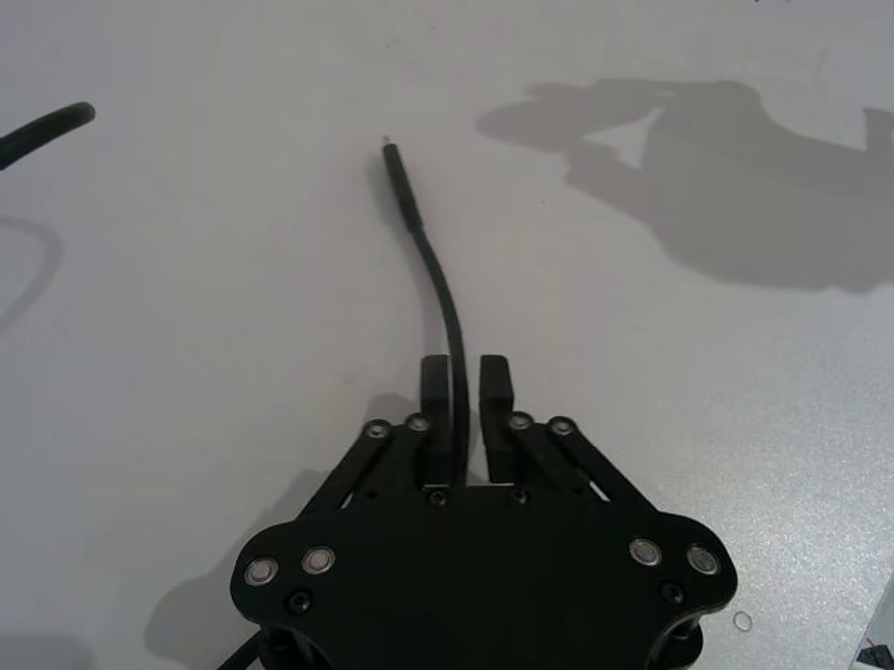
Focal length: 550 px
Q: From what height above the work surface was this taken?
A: 6.4 inches
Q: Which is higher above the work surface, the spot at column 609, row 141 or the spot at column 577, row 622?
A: the spot at column 577, row 622
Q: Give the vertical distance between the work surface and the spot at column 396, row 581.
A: 2.9 inches
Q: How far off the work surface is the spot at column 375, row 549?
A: 2.8 inches
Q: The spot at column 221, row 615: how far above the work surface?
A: 0.0 inches
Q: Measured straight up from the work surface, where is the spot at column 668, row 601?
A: 3.0 inches
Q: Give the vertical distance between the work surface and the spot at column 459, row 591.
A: 3.0 inches
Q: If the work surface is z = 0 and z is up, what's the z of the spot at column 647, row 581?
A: 2.9 inches
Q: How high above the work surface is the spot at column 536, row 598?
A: 3.0 inches
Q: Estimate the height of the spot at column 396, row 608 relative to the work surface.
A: 3.0 inches
